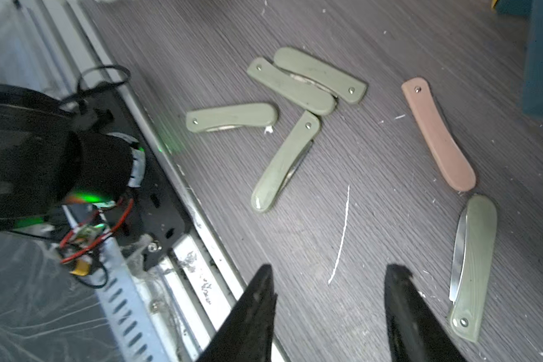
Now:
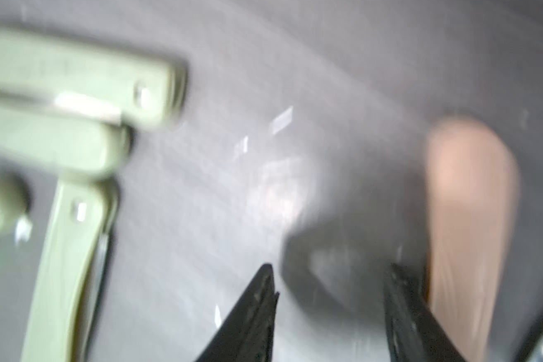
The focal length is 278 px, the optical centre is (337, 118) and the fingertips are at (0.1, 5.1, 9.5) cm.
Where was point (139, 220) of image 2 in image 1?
[327, 139]
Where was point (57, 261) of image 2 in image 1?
[291, 144]
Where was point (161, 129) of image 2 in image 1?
[349, 105]
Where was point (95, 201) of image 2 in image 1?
[317, 124]
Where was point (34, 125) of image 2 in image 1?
[303, 88]
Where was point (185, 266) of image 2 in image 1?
[342, 163]
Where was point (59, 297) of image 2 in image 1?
[282, 161]
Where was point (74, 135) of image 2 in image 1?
[320, 96]
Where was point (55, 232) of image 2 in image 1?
[295, 131]
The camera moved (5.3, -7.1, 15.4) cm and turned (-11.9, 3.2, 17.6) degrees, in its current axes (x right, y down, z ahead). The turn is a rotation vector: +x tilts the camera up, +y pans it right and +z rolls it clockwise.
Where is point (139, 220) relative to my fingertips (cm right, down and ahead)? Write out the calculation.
In image 1: (327, 139)
Lens distortion: small
With the camera's turn undone = (327, 139) rotated by (11.9, -3.2, -17.6) degrees = (310, 86)
Parallax in x = 310 - 139 = 171 px
Pixels from centre = 310 - 337 = -27 px
Depth = (focal length × move right - pixels from centre × move ahead) / parallax = (278 × 5.3 - (-27) × 15.4) / 171 = (1473.4 - (-415.8)) / 171 = 1889.2 / 171 = 11.0 cm
Right of the camera ≈ -7.8 cm
Down from the camera ≈ 3.8 cm
Offset = (right, down, depth) - fingertips = (-7.8, 3.8, 11.0) - (0.1, 5.1, 9.5) = (-7.9, -1.3, 1.5) cm
If I closed now, would that point be between the fingertips? no
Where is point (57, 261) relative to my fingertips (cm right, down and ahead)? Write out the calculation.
In image 1: (291, 144)
Lens distortion: small
With the camera's turn undone = (291, 144) rotated by (11.9, -3.2, -17.6) degrees = (277, 102)
Parallax in x = 277 - 57 = 220 px
Pixels from centre = 277 - 337 = -60 px
Depth = (focal length × move right - pixels from centre × move ahead) / parallax = (278 × 5.3 - (-60) × 15.4) / 220 = (1473.4 - (-924)) / 220 = 2397.4 / 220 = 10.9 cm
Right of the camera ≈ -11.0 cm
Down from the camera ≈ 5.2 cm
Offset = (right, down, depth) - fingertips = (-11.0, 5.2, 10.9) - (0.1, 5.1, 9.5) = (-11.1, 0.1, 1.4) cm
If I closed now, would that point be between the fingertips? no
